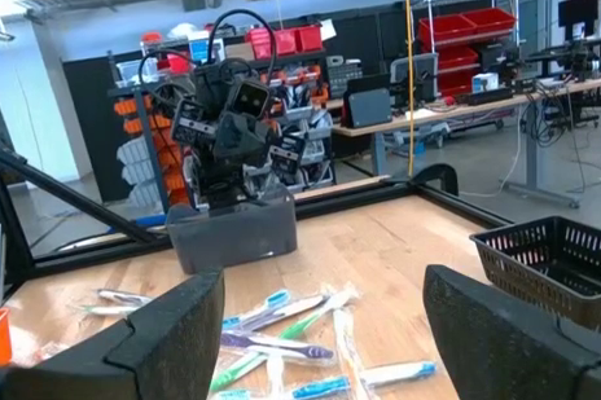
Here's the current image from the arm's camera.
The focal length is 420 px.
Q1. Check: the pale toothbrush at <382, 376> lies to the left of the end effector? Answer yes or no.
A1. No

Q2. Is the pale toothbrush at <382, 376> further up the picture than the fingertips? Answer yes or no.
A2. No

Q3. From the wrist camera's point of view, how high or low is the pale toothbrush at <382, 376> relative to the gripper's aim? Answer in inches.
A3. Down: 7.6 in

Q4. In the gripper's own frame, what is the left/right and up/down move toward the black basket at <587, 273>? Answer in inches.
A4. Right: 11.8 in / down: 6.1 in

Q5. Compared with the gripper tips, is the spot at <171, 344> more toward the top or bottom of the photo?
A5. Bottom

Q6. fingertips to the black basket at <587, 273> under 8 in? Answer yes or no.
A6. No

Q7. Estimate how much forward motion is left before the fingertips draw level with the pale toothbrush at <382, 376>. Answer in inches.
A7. About 6.9 in

